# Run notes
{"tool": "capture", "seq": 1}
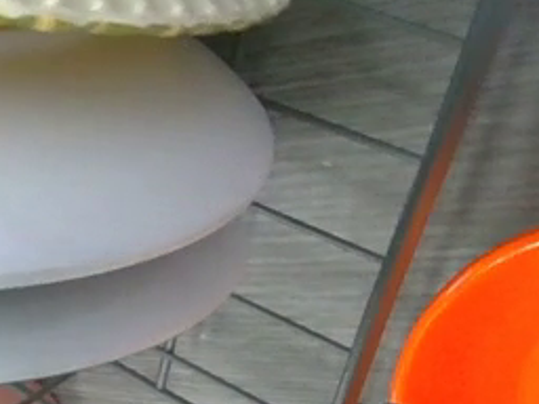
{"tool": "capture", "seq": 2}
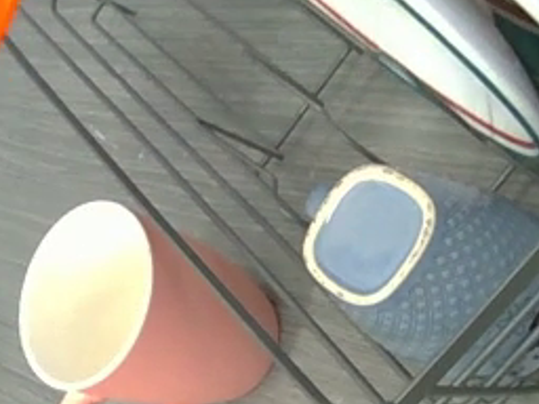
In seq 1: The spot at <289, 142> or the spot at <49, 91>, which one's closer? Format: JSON {"estimate": "spot at <49, 91>"}
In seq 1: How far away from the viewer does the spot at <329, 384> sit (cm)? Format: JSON {"estimate_cm": 29.2}
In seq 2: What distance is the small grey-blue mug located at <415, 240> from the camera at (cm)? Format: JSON {"estimate_cm": 27.9}
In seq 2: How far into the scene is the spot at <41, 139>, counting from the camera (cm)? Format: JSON {"estimate_cm": 61.2}
